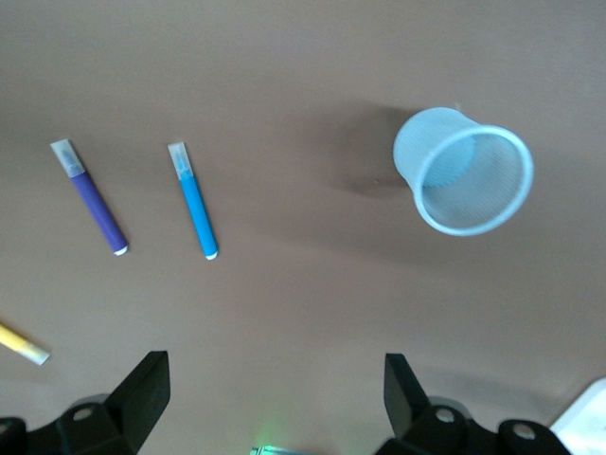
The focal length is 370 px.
<question>Does the blue cup at x=468, y=171 fit in 300 millimetres of space side to side?</question>
<answer>Yep</answer>
<question>Now find how far the purple marker at x=63, y=151 is from the yellow marker at x=22, y=345. (in millimeters) Answer in a sentence.</question>
<answer>A straight line from the yellow marker at x=22, y=345 to the purple marker at x=63, y=151 would be 297 millimetres long.</answer>
<question>Check which of the yellow marker at x=22, y=345 and the blue cup at x=468, y=171 is farther from the camera. Answer in a sentence.</question>
<answer>In this photo, of the yellow marker at x=22, y=345 and the blue cup at x=468, y=171, the more distant one is the yellow marker.</answer>
